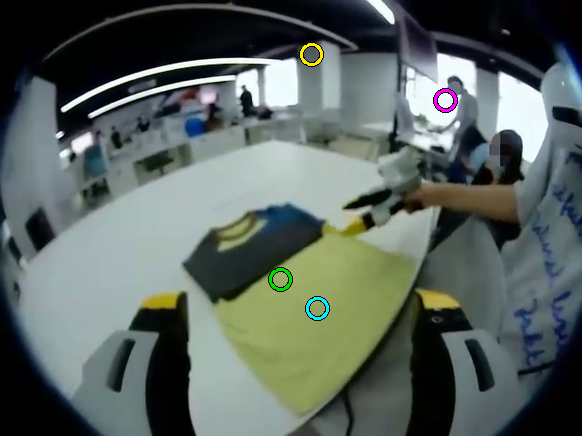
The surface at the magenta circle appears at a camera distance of 218.5 cm.
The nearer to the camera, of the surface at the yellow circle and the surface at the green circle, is the surface at the green circle.
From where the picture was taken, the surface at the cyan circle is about 30.2 cm away.
